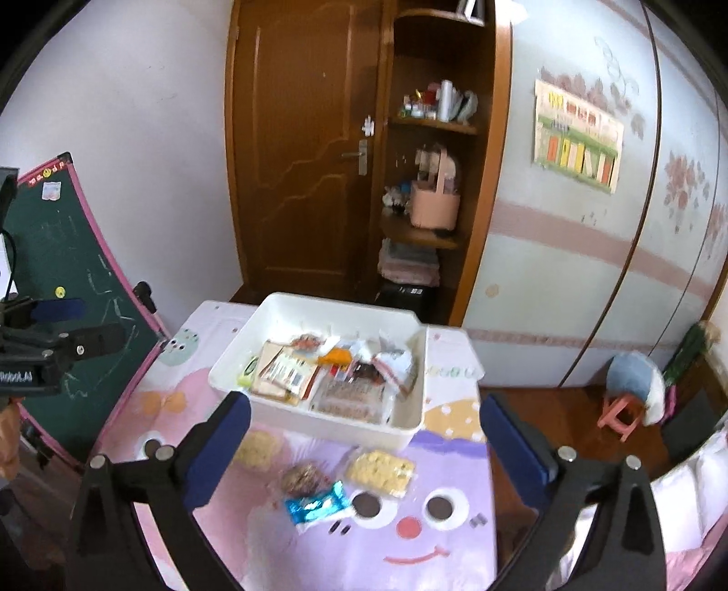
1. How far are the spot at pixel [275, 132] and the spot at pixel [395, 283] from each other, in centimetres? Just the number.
105.4
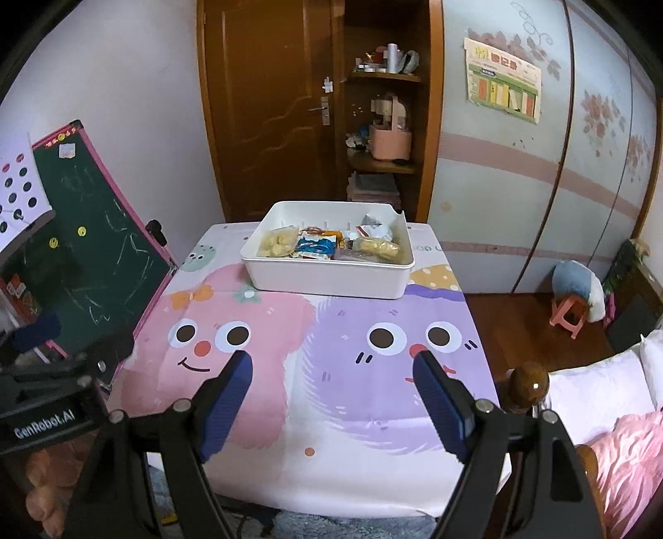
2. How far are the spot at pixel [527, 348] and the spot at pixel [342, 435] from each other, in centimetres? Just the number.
136.4
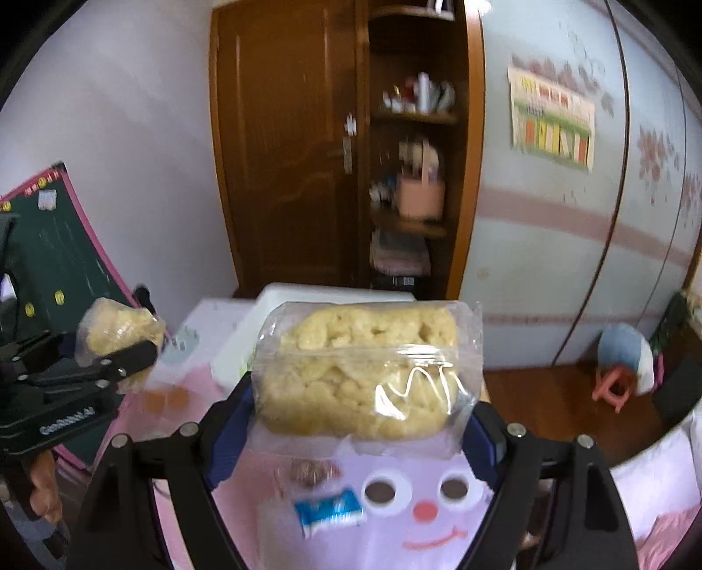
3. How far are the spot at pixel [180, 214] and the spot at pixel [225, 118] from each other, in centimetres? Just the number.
65.1
